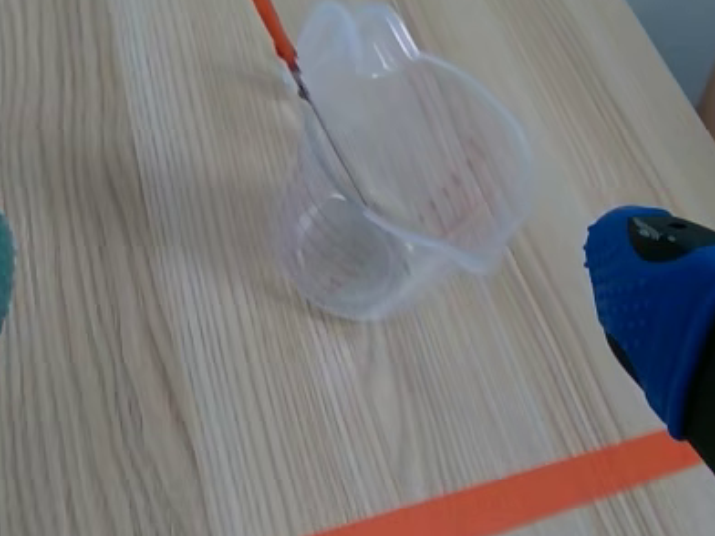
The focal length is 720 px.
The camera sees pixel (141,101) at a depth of 327 mm.
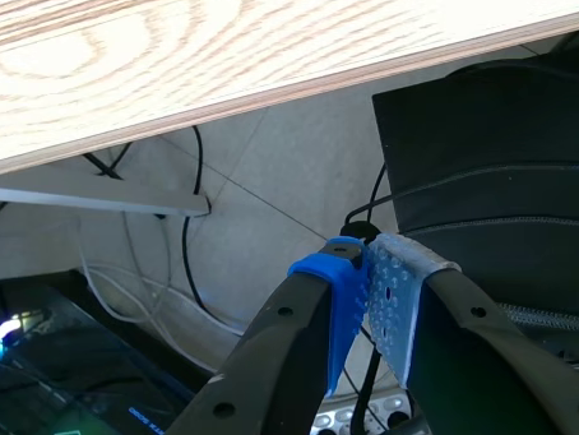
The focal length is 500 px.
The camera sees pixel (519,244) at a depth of 347 mm.
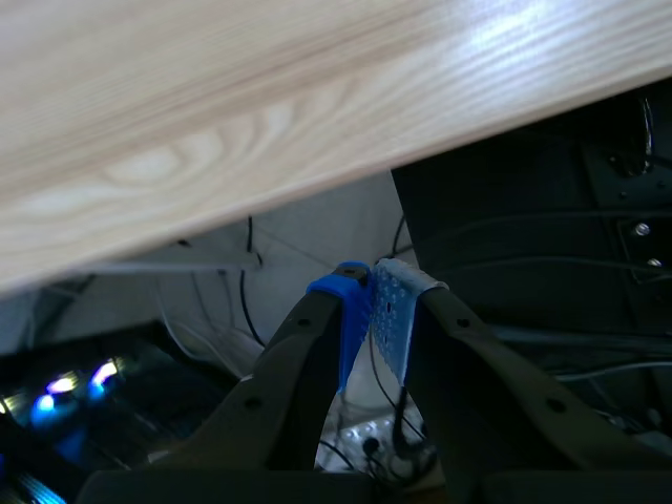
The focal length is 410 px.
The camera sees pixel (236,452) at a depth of 58 mm.
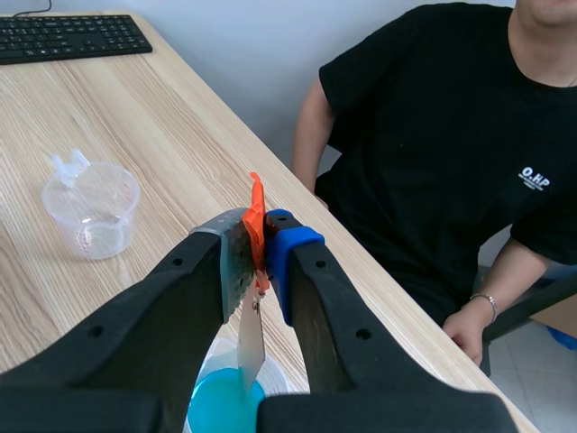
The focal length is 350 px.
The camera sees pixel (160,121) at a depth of 596 mm.
